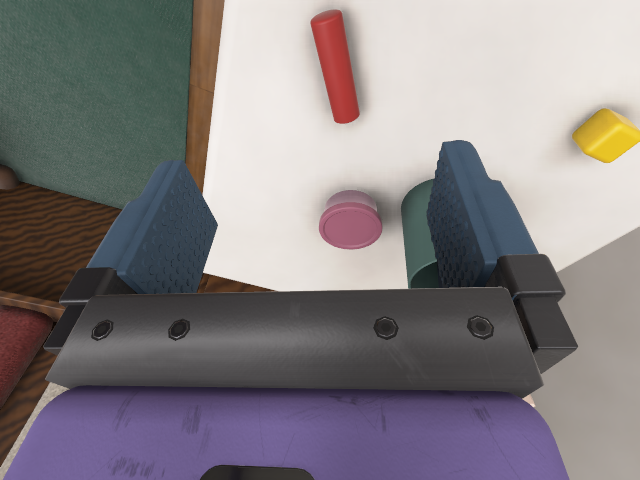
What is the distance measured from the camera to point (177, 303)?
0.233 ft

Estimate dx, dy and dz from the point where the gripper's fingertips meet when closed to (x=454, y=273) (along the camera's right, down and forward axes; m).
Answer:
(0.046, 0.032, -0.029)

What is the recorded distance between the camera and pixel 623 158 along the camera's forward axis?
0.313 m

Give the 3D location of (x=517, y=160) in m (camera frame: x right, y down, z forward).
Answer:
(0.203, -0.082, 0.323)

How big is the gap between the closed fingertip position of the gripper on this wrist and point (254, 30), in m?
0.194

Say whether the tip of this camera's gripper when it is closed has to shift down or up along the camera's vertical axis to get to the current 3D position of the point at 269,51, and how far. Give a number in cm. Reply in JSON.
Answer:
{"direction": "up", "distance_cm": 13.5}

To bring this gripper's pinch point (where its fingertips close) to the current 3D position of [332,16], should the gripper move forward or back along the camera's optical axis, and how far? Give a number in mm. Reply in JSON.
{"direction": "forward", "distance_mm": 92}

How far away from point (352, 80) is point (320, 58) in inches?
1.23

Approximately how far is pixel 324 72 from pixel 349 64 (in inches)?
0.81

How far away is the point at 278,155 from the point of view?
339mm

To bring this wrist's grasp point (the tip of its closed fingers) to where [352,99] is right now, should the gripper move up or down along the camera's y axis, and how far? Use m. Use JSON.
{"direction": "up", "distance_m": 0.098}

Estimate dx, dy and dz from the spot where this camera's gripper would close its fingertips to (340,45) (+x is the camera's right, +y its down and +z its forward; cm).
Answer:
(1.8, -12.4, 10.5)

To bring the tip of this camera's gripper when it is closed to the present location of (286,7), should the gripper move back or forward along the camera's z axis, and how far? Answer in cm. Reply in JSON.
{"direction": "forward", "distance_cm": 10.7}

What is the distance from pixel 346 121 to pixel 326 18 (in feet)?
0.257

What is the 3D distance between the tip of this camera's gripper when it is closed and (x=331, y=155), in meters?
0.217

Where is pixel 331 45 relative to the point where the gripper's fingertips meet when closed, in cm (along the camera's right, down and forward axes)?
(1.1, -12.3, 10.3)

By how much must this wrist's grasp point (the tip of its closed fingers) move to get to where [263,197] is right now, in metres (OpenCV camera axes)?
(-0.067, -0.031, 0.259)

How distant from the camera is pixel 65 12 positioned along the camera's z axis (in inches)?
34.37

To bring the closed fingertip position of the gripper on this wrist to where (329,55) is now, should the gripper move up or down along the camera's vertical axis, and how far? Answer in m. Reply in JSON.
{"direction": "up", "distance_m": 0.118}

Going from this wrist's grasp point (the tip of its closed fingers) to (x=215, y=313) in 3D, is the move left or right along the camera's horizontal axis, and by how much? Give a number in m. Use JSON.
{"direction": "left", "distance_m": 0.020}
